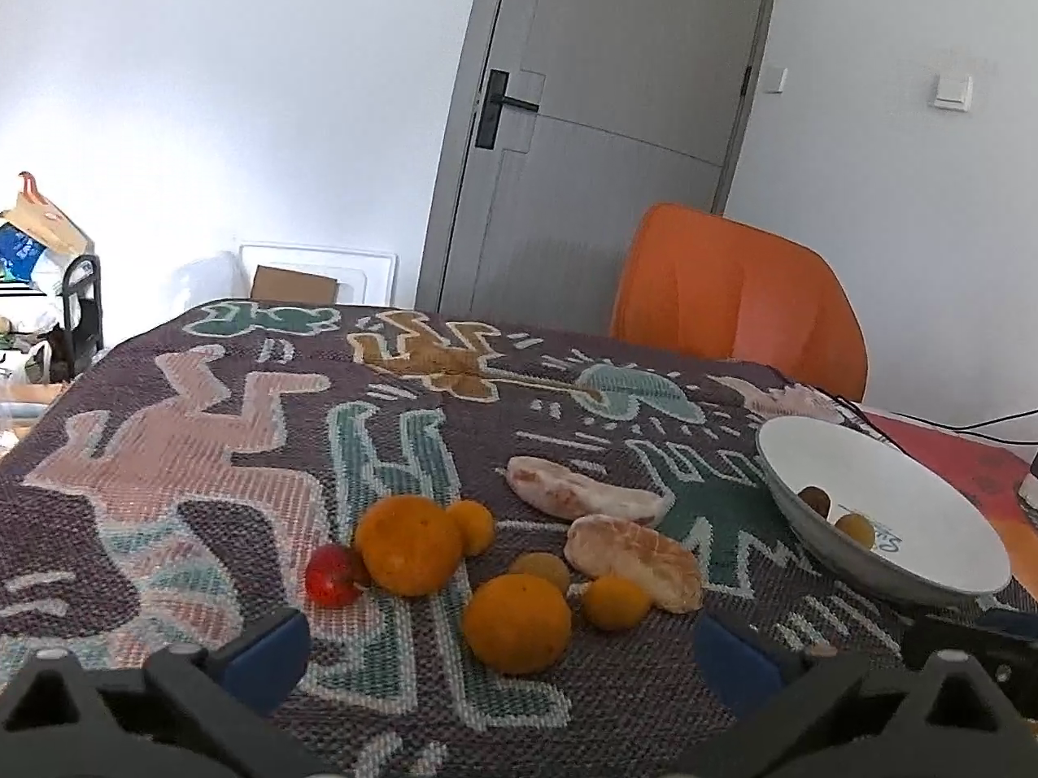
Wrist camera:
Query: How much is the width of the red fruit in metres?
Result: 0.023 m
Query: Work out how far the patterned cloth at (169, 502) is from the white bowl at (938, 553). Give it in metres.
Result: 0.469 m
